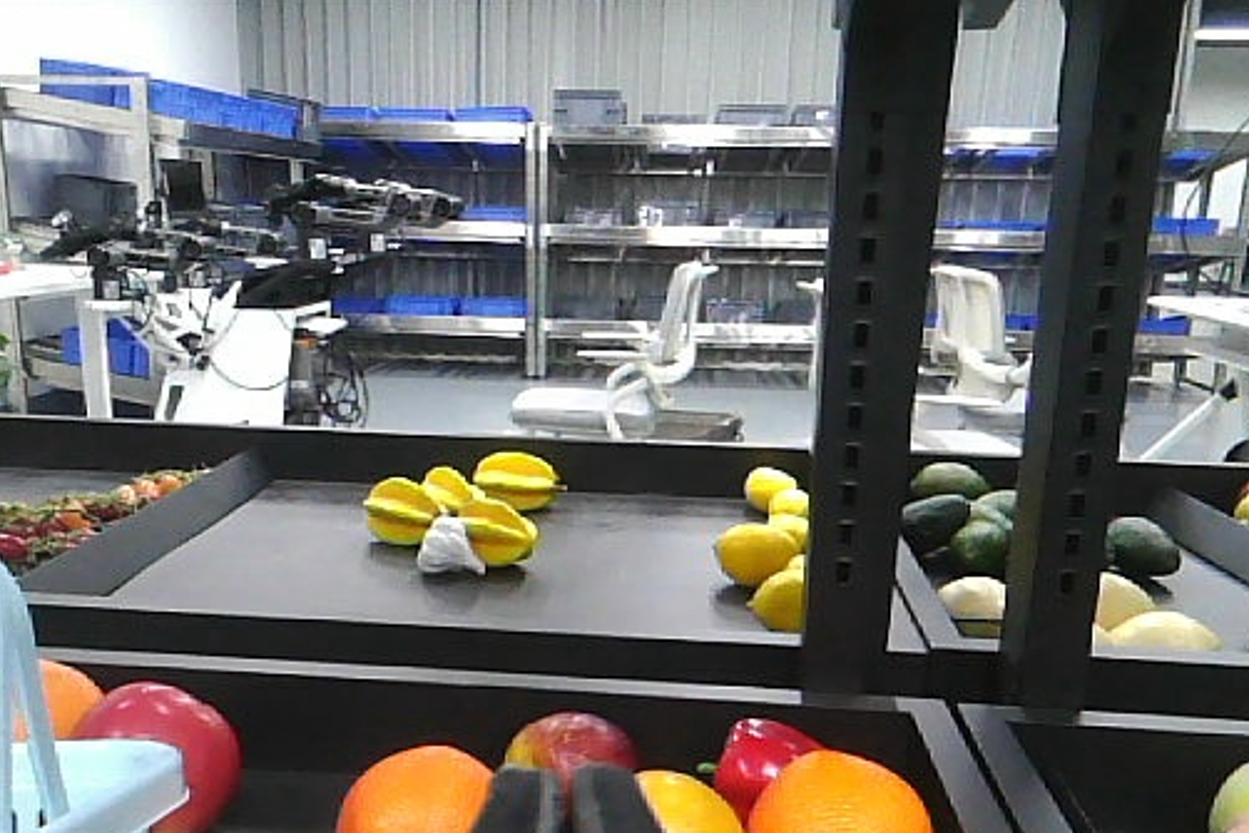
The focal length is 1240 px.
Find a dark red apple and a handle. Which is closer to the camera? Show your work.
Dark red apple: pixel (563, 739), depth ≈ 70.3 cm
Handle: pixel (11, 677), depth ≈ 39.7 cm
Compare the depths: 39.7 < 70.3
Closer to the camera: handle
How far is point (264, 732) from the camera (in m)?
0.800
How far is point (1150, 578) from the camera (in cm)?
126.3
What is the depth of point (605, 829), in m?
0.102
